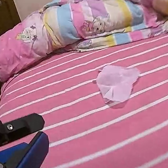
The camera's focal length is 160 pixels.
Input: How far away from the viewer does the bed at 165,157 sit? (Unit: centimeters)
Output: 27.5
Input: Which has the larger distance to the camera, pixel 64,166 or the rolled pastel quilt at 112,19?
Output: rolled pastel quilt at 112,19
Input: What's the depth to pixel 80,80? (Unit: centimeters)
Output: 55.8
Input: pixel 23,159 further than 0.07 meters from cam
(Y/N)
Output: Y
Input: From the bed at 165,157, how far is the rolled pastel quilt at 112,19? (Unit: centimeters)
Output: 61.0
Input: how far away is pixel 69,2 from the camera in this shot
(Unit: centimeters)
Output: 81.5
